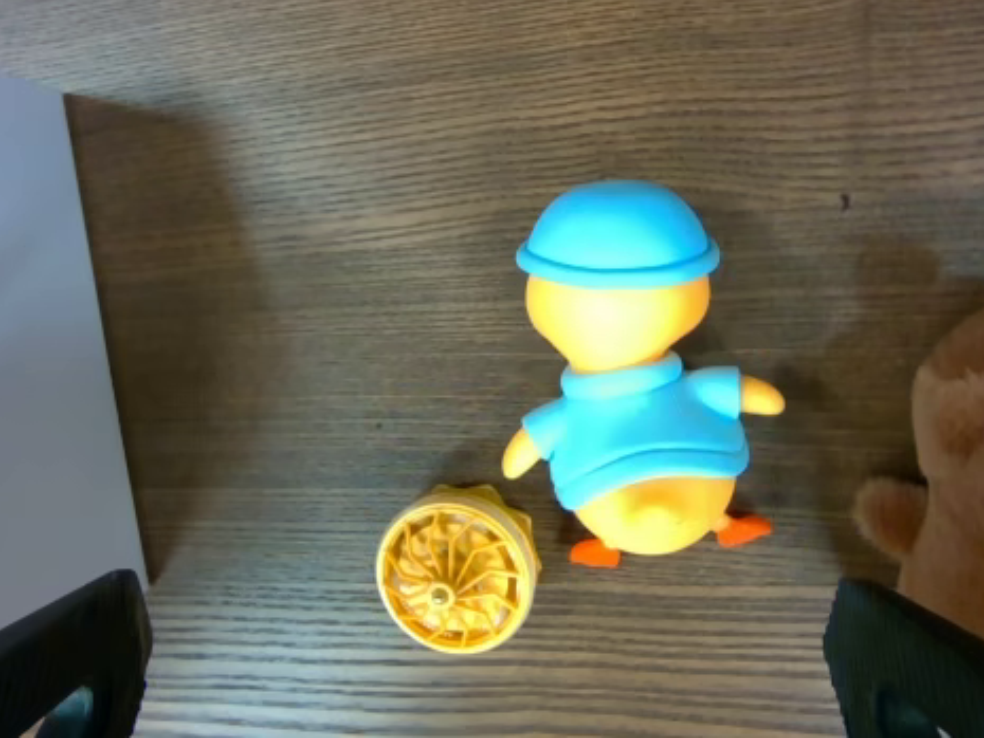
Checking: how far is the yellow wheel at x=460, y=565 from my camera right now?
212mm
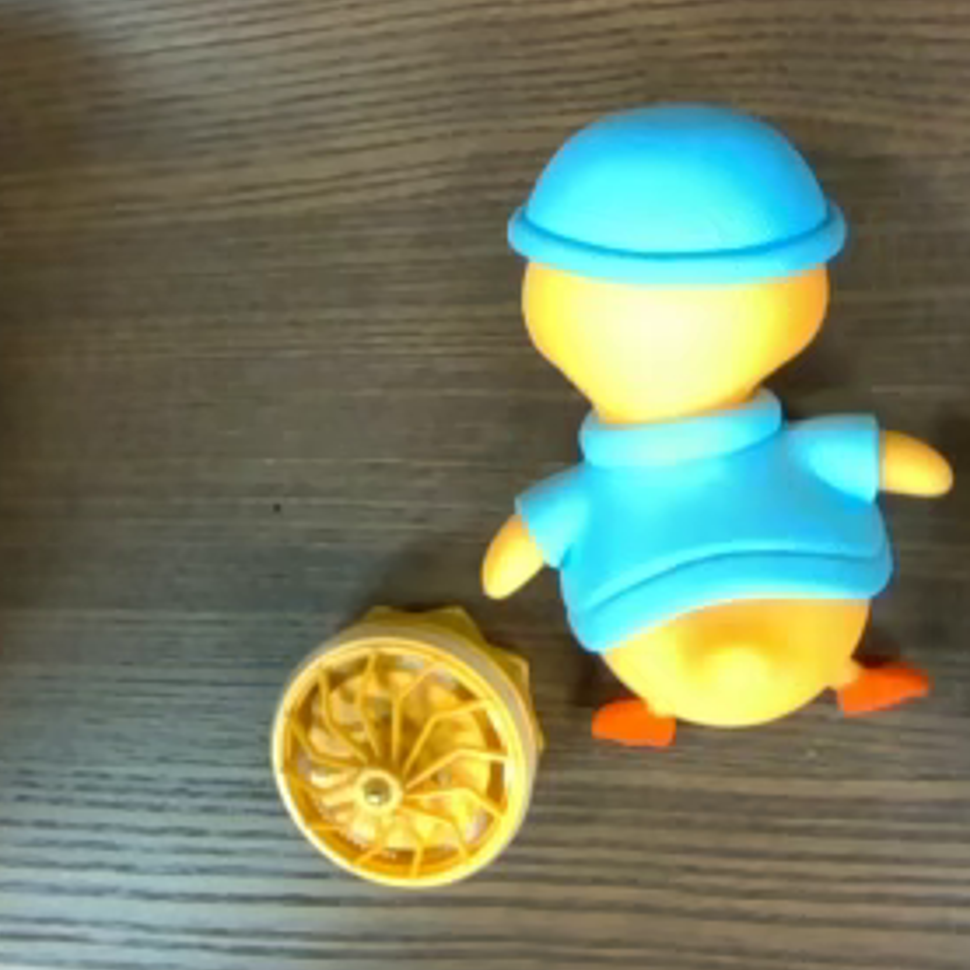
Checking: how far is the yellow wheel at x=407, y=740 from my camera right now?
212mm
